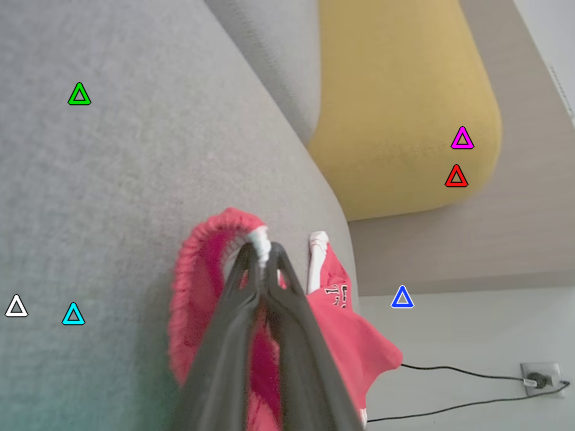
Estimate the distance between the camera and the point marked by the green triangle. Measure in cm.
about 10.7 centimeters
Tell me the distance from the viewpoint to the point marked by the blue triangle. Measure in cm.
about 83.3 centimeters
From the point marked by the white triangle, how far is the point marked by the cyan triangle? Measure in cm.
about 1.7 centimeters
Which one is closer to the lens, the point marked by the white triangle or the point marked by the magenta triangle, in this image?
the point marked by the white triangle
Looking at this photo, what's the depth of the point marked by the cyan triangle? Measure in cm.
about 8.7 centimeters
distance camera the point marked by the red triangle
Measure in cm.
about 57.6 centimeters
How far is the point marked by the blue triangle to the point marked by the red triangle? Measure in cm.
about 39.5 centimeters
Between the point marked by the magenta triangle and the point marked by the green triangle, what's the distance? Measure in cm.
about 56.0 centimeters
